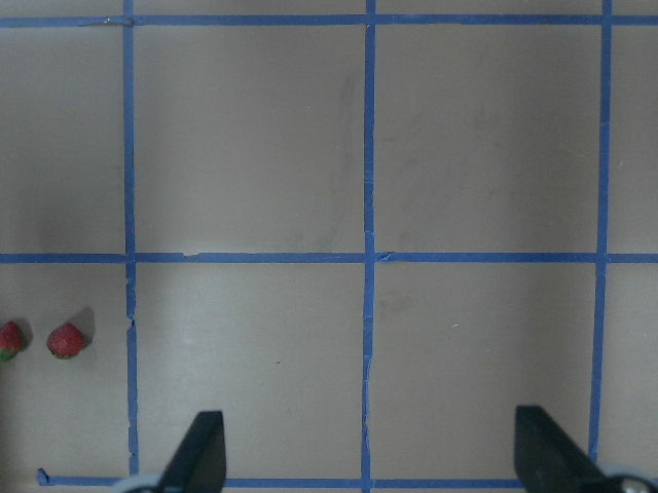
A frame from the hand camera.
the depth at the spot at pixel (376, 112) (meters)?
about 0.479 meters
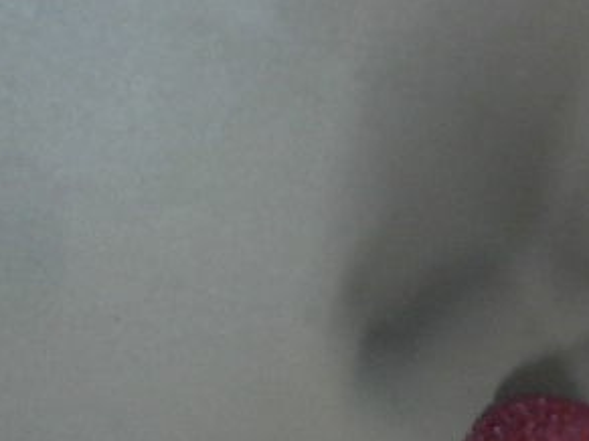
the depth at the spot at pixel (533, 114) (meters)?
about 0.145 meters
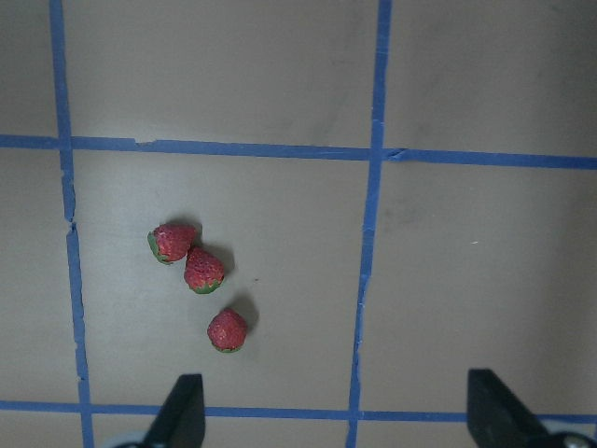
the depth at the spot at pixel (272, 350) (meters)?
about 0.384 meters
